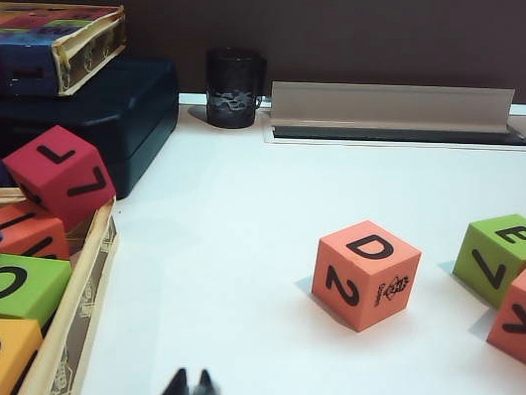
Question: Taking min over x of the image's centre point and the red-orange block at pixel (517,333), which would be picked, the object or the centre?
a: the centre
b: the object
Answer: a

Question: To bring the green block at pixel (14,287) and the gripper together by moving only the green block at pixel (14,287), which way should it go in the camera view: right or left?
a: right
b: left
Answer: a

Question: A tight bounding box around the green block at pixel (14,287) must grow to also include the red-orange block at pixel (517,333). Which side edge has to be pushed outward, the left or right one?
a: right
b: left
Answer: a

